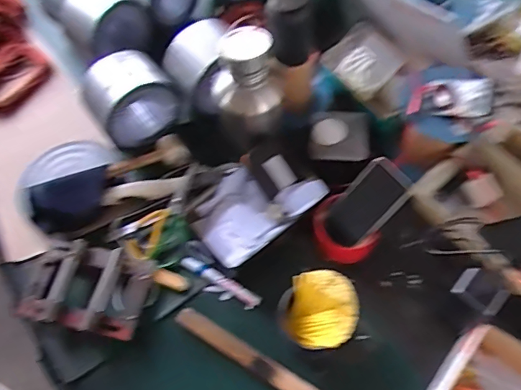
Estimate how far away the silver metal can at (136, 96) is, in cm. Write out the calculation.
Edges: (93, 63), (153, 145)
Actual size ≈ 18.8 cm
Size in the image = √((153 − 93)² + (145 − 63)²) = 102 px
Focal length ≈ 460 px
Depth = focal length × actual size / size in the image = 460 × 18.8 / 102 = 84.8 cm
